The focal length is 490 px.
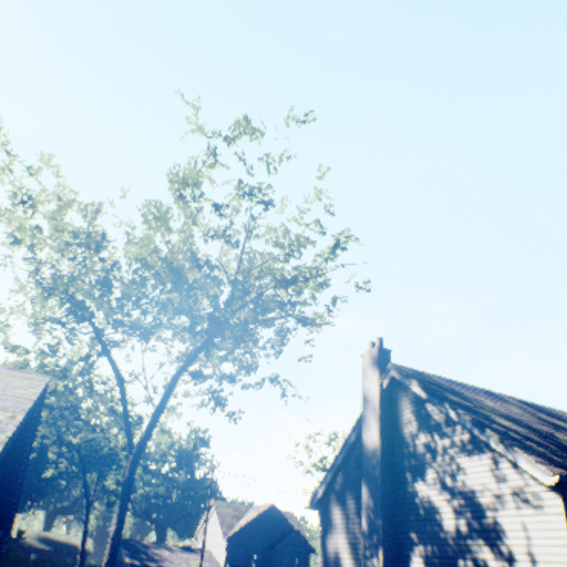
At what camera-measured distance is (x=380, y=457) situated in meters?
16.3

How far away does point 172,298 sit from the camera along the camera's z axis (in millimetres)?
22665

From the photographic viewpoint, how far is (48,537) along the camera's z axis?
6976 centimetres

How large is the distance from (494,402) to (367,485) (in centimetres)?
520

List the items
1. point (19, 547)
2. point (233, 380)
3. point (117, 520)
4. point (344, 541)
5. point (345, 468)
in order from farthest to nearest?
point (19, 547) → point (233, 380) → point (117, 520) → point (345, 468) → point (344, 541)

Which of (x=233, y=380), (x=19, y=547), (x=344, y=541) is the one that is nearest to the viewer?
(x=344, y=541)

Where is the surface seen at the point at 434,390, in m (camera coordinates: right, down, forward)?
(4.65, 3.45, 15.75)

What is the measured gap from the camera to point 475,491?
43.8 feet

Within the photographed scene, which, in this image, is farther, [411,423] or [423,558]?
[411,423]

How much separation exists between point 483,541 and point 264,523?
46157 mm

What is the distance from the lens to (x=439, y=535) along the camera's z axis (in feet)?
45.6

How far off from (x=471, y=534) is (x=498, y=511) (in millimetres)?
1090

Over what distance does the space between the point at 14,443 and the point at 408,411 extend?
12.4 m

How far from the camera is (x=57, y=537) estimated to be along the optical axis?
2784 inches

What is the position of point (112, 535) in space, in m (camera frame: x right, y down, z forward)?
(-7.59, 11.27, 20.07)

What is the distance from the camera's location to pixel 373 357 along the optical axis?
725 inches

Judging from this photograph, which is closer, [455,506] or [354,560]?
[455,506]

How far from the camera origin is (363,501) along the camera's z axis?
16245 millimetres

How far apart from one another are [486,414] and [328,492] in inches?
295

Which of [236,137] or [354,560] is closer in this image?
[354,560]

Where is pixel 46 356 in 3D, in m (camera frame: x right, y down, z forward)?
(-10.53, 3.30, 20.47)

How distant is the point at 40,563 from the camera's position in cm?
5736

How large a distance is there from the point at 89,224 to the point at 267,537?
45.4 meters
